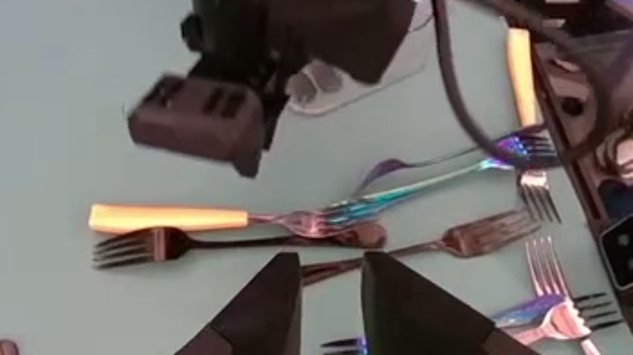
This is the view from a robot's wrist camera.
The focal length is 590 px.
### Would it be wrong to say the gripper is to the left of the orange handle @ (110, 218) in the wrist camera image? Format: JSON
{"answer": "yes"}

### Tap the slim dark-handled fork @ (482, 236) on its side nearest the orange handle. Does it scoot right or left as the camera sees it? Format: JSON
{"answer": "right"}

